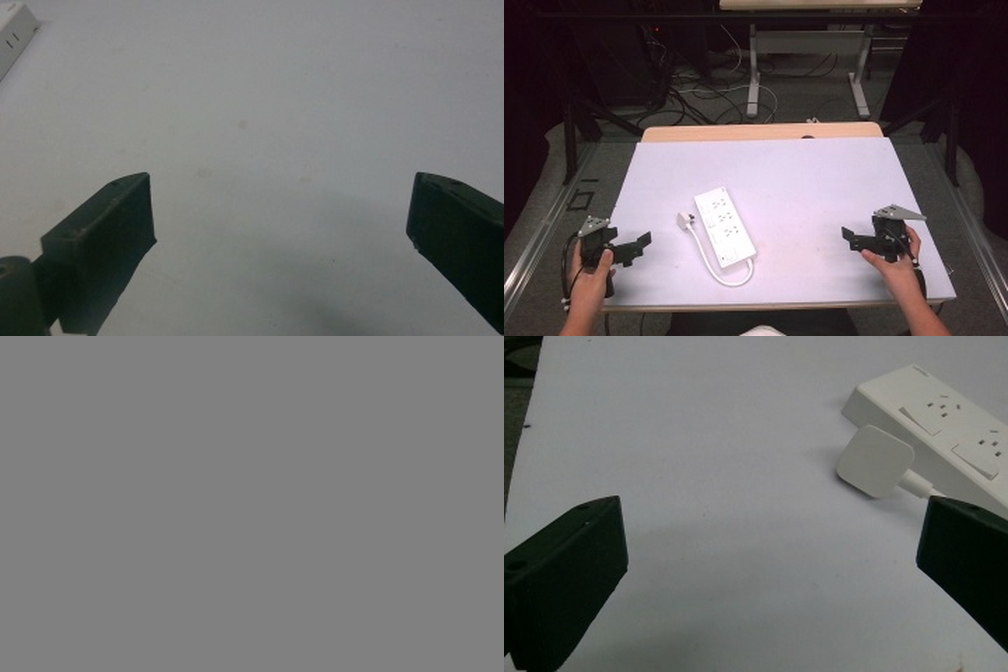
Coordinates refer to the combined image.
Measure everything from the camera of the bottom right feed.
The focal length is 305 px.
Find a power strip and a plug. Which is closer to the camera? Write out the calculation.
Power strip: pixel (973, 448), depth ≈ 20.4 cm
Plug: pixel (875, 461), depth ≈ 17.8 cm
Depths: 17.8 < 20.4
Closer: plug
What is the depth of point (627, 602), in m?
0.129
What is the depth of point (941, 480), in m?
0.200
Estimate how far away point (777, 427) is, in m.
0.213
